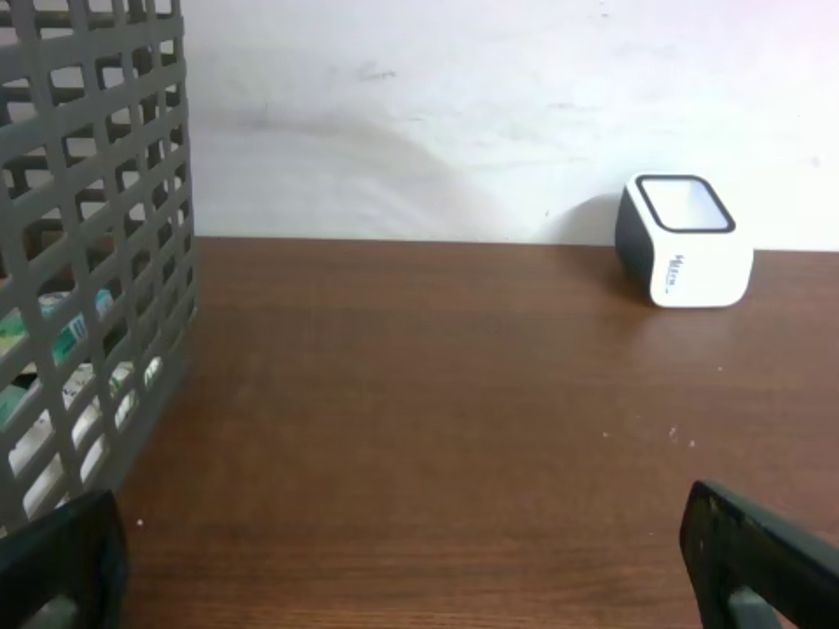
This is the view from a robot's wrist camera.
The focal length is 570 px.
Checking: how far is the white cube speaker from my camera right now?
It's roughly 48.9 cm from the lens.

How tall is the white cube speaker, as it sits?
Its top is 8.7 cm up.

